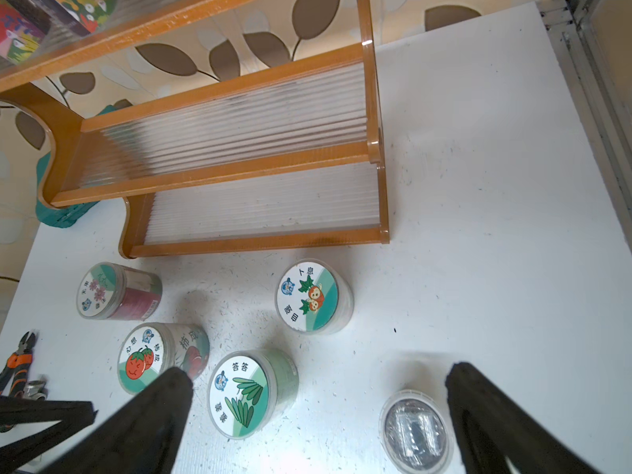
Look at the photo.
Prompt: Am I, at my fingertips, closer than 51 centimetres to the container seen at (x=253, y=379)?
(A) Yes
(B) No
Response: A

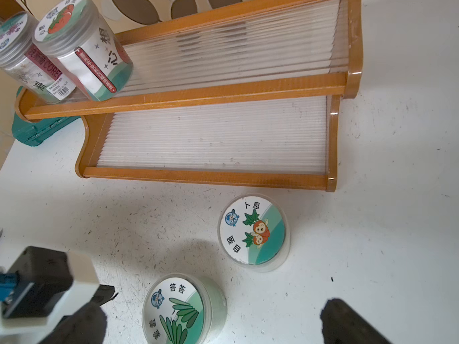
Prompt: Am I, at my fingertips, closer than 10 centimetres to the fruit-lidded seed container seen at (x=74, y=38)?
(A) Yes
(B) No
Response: B

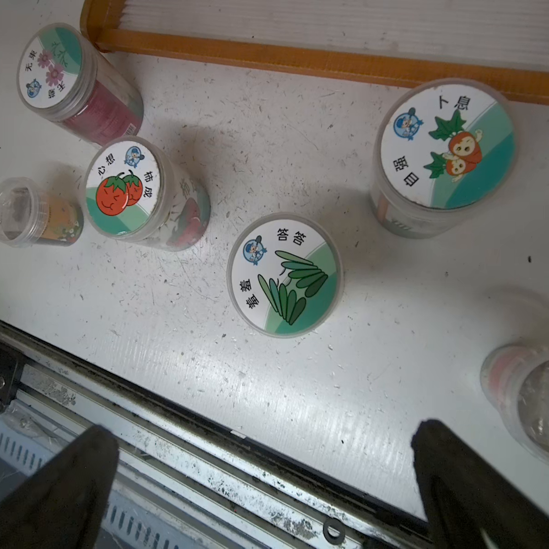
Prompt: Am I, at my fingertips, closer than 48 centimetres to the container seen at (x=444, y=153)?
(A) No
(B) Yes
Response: B

